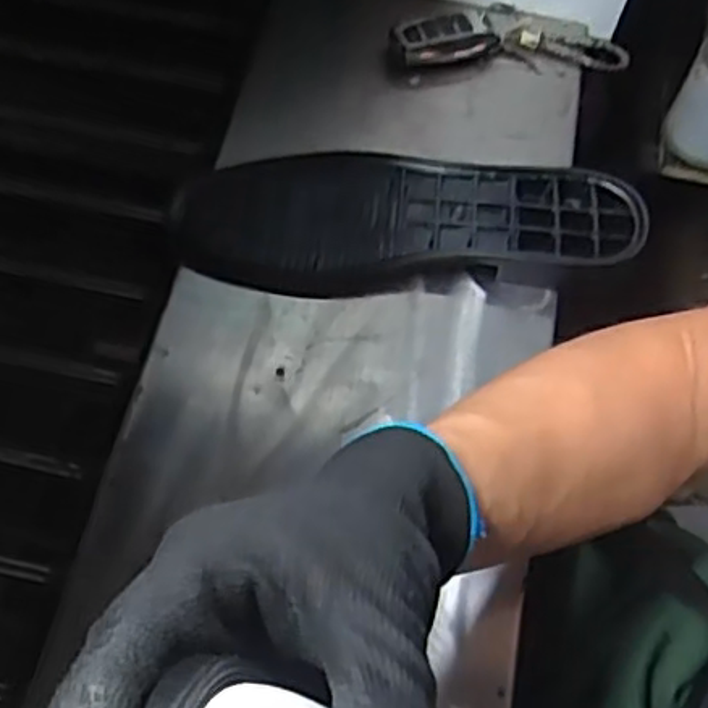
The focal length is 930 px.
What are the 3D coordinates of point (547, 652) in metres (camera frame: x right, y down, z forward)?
(0.116, 0.180, 0.558)

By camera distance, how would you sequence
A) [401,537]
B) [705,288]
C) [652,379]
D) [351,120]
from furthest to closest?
[705,288], [351,120], [652,379], [401,537]

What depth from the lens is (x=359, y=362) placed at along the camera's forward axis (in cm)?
55.0

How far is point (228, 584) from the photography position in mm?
228

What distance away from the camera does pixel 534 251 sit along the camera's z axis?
1.884 ft

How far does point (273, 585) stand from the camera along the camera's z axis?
238mm

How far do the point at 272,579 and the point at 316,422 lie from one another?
0.29 metres

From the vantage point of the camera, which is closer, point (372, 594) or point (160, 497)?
point (372, 594)

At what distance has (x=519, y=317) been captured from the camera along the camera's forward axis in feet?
1.93

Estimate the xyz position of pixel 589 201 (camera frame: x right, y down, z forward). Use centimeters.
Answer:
(14.7, -9.5, 60.3)

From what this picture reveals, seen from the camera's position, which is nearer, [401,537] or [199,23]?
[401,537]

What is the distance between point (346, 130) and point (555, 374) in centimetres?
32.2

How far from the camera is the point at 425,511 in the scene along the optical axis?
0.30 m

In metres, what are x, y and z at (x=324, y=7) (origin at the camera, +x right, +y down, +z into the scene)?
(-0.024, -0.259, 0.713)

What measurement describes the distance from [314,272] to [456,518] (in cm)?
27.7

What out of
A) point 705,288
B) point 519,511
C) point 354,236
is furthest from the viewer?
point 705,288

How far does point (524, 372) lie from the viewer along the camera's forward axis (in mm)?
397

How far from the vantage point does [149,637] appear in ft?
0.65

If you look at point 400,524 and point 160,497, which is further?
point 160,497

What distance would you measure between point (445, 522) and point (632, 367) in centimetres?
14.0

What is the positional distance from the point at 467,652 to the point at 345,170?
1.022ft

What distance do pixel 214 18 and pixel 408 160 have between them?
224 mm

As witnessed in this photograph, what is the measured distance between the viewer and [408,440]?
326 millimetres
